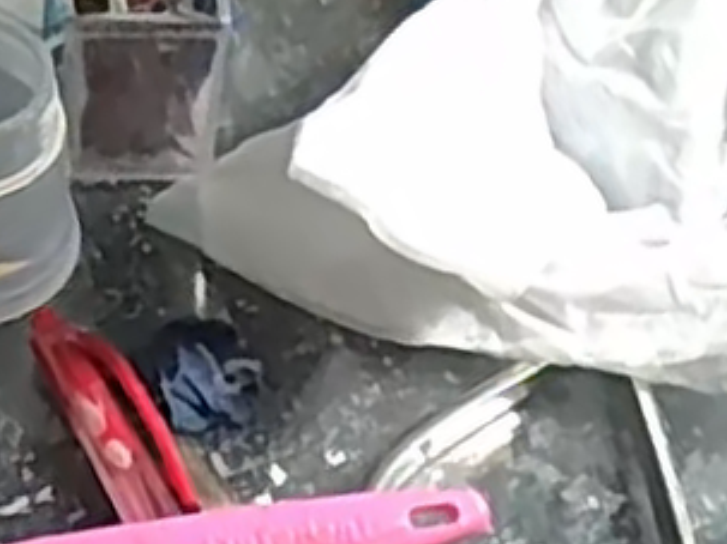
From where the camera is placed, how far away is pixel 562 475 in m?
0.293

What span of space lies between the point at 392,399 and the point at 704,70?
9.5cm

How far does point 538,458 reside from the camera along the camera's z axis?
295 millimetres

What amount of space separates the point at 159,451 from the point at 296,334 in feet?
0.153

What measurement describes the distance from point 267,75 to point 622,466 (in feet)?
0.422

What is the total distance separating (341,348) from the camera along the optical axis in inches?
12.01

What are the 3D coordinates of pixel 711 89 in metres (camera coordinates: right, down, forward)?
(0.072, -0.038, 0.312)

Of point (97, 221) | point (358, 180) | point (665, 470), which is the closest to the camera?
point (358, 180)

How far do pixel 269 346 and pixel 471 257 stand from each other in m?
0.053

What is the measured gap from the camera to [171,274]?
1.019ft

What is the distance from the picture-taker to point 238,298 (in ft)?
1.007

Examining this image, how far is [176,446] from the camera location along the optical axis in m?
0.277

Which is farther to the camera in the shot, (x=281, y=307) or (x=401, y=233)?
(x=281, y=307)

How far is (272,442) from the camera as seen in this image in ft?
0.945

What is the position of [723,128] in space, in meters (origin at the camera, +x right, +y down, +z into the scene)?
(0.075, -0.030, 0.315)

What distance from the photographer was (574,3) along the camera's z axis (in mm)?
324

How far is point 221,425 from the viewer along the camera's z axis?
0.287 m

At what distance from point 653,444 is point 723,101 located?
7.5cm

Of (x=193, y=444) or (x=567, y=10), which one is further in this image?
(x=567, y=10)

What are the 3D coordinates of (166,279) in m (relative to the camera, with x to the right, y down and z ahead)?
(-0.042, 0.002, 0.310)

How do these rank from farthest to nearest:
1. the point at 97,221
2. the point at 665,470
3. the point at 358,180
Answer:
the point at 97,221 → the point at 665,470 → the point at 358,180

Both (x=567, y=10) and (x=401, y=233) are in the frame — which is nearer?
(x=401, y=233)
